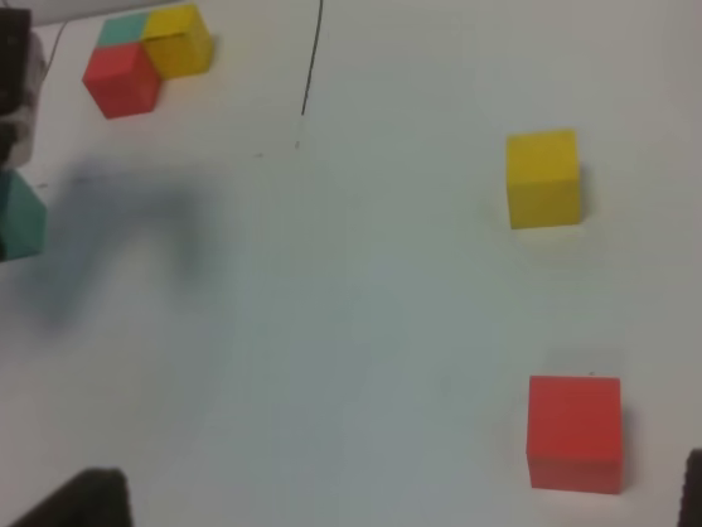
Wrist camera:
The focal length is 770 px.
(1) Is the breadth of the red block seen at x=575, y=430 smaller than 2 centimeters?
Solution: No
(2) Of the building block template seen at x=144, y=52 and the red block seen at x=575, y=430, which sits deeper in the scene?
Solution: The building block template
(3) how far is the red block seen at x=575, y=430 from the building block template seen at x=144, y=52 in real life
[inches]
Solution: About 16.2 inches
